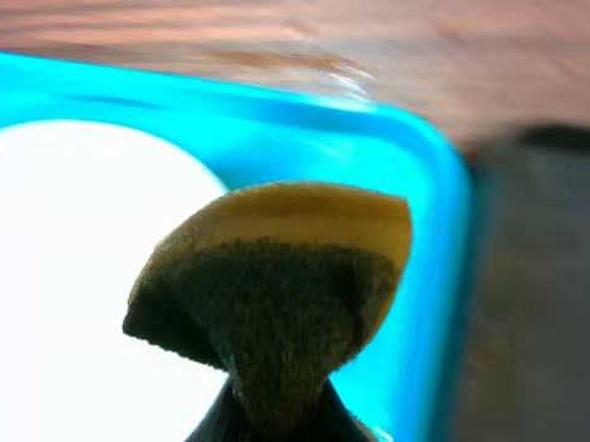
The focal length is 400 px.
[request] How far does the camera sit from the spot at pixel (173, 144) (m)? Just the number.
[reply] 0.212
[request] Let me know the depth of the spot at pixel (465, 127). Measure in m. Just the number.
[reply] 0.225
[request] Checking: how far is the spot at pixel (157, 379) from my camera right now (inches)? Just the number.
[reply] 8.8
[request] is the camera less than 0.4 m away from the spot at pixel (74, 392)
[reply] Yes
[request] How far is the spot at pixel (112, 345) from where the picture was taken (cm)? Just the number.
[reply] 22.1
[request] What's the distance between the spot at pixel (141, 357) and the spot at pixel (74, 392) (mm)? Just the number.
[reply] 44
